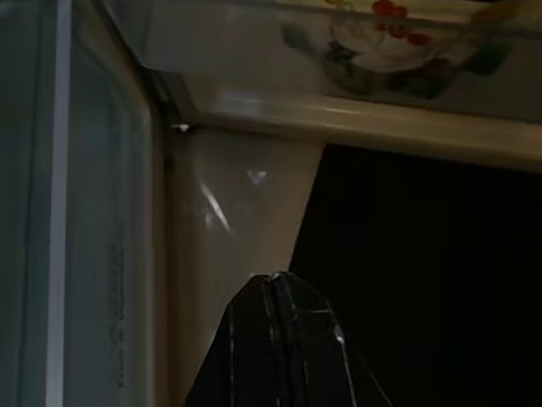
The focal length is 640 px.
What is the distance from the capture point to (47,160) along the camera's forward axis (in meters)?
0.45

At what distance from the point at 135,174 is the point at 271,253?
17.5cm

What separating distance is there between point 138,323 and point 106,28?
277 millimetres

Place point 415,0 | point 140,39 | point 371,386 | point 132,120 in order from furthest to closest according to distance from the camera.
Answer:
point 132,120 → point 140,39 → point 415,0 → point 371,386

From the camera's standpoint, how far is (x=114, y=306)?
55.5 cm

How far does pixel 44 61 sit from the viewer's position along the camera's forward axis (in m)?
0.48

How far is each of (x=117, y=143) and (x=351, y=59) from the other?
0.907ft

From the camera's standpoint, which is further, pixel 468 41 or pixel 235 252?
pixel 235 252

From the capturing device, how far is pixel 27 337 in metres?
0.42

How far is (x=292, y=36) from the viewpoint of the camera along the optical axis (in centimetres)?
42.0

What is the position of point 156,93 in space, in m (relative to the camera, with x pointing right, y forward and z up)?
(-0.127, 0.692, 0.121)

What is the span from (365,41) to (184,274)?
0.39 metres

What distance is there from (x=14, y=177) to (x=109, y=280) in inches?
5.41

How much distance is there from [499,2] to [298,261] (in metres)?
0.41

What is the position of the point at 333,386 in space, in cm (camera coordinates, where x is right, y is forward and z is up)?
(0.7, 7.5, -2.2)

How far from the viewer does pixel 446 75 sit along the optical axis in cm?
40.6

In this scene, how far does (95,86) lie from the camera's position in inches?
21.10

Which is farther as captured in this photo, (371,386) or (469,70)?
(469,70)

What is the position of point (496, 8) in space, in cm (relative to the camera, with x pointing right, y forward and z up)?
(12.0, 34.5, 10.4)

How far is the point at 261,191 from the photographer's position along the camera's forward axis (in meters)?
0.73

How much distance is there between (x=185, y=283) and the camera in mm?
699

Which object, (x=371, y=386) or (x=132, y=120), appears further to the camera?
(x=132, y=120)

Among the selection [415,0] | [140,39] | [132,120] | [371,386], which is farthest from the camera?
[132,120]
